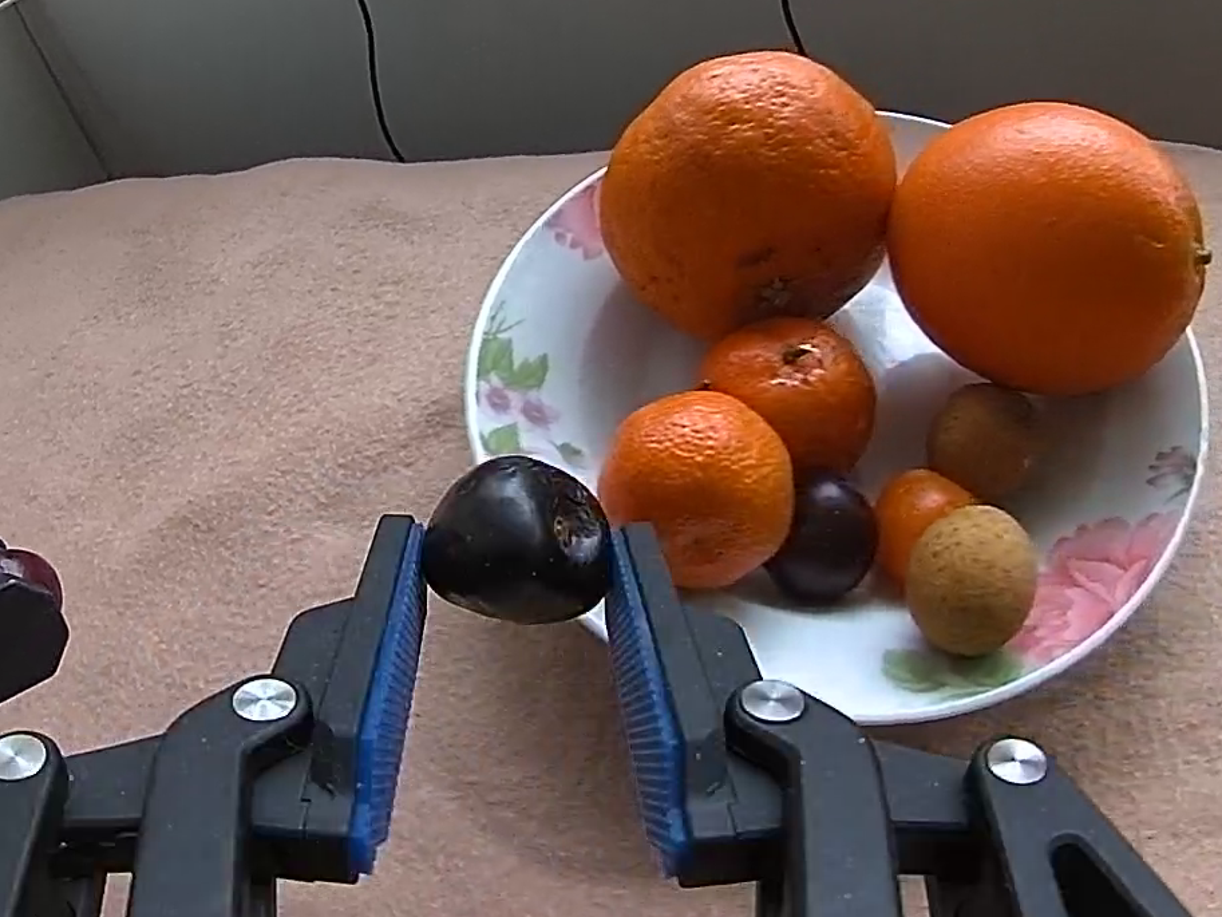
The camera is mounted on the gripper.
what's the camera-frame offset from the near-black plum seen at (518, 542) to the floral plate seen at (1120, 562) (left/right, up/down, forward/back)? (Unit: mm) 118 mm to the right, 16 mm down, 14 mm forward.
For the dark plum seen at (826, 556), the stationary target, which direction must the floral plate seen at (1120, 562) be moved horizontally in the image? Left.
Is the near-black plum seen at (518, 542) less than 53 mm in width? Yes.
